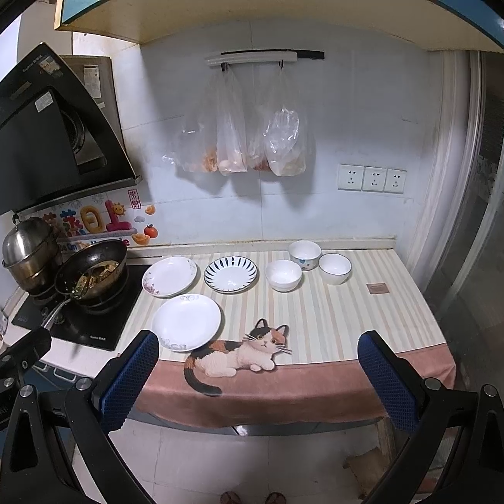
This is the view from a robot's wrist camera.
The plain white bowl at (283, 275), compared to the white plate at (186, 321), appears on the right side in the image.
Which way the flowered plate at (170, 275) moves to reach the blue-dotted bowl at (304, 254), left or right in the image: right.
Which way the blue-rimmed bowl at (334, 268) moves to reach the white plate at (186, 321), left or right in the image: left.
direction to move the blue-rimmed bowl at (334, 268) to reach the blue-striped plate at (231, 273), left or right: left
